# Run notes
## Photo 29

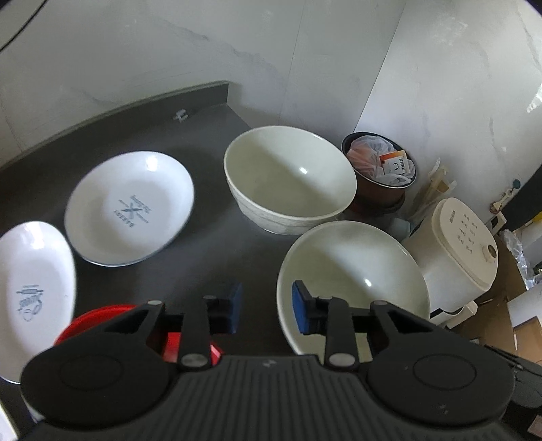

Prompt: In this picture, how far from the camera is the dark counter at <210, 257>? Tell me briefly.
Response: Approximately 279 millimeters.

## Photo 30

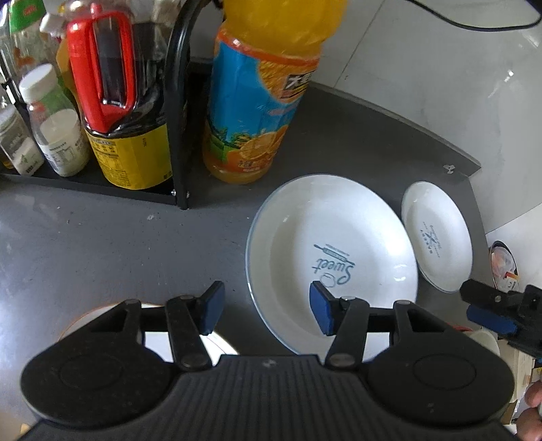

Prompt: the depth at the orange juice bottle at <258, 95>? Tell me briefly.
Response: Estimated at 163 millimeters.

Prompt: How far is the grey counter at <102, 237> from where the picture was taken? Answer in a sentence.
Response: I'd say 222 millimeters.

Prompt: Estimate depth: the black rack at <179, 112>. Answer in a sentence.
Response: I'd say 140 millimeters.

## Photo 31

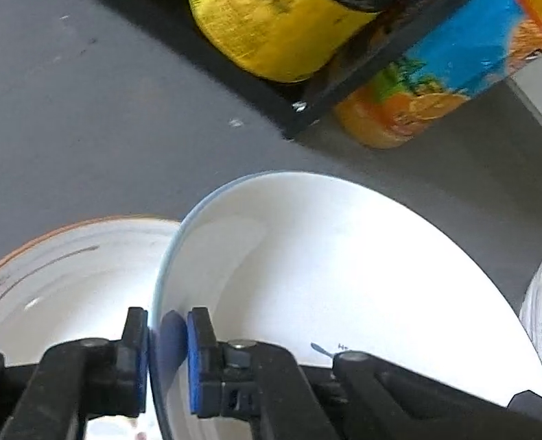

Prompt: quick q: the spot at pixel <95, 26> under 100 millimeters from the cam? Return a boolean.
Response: False

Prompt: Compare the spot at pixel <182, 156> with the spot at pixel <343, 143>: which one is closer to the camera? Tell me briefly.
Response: Should be the spot at pixel <182, 156>.

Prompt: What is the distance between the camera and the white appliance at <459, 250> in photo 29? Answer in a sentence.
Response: Its depth is about 349 millimeters.

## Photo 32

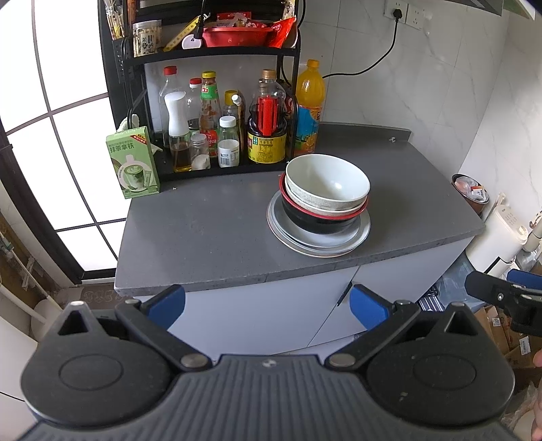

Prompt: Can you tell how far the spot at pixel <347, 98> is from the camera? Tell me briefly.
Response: 742 millimeters from the camera.

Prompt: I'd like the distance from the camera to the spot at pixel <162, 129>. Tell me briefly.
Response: Estimated at 666 millimeters.

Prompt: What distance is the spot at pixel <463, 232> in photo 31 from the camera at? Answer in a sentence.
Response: The depth is 418 millimeters.

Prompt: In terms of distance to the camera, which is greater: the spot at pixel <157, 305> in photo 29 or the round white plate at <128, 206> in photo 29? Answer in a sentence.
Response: The round white plate at <128, 206> in photo 29 is further.

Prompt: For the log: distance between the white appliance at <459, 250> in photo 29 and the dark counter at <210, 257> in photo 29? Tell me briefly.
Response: Somewhere around 410 millimeters.

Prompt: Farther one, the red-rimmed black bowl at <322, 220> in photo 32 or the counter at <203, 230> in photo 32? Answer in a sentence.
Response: The counter is farther.

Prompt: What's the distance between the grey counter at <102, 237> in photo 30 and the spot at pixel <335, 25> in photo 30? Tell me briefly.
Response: Roughly 280 millimeters in a straight line.

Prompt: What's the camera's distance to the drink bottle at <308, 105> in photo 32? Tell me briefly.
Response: Looks like 567 millimeters.

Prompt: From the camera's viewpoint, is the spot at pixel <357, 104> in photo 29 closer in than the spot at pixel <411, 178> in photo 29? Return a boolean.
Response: False

